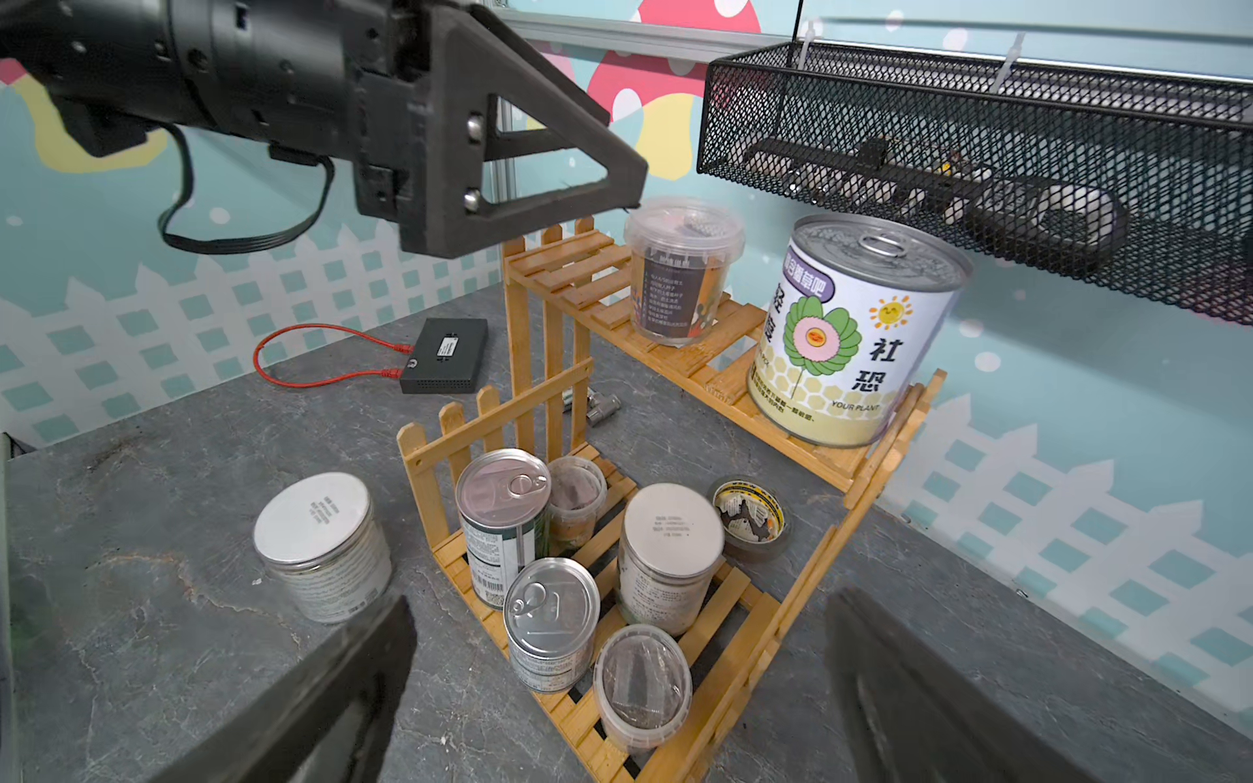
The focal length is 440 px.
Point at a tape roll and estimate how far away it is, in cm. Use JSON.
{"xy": [754, 517], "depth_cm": 51.7}
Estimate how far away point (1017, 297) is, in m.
0.431
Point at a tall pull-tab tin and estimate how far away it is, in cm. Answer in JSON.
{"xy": [504, 515], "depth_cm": 33.9}
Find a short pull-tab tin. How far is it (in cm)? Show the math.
Position in the image: (553, 616)
Opposite edges: (502, 616), (594, 631)
Apparent size = √((594 − 502)² + (631 − 616)²) = 93 px
Actual size ≈ 7.3 cm
Depth = focal length × actual size / apparent size = 440 × 7.3 / 93 = 34.5 cm
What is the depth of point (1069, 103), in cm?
30.5
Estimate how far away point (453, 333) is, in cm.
71.5
